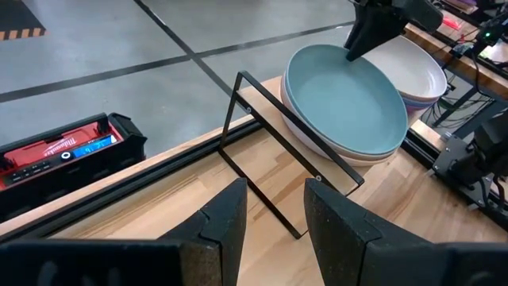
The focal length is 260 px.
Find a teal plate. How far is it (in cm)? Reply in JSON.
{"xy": [344, 96], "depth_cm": 37.3}
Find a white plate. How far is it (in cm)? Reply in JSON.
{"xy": [413, 71], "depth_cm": 47.2}
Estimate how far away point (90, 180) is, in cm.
95.9
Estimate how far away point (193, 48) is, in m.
2.26
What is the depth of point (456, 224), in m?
0.53
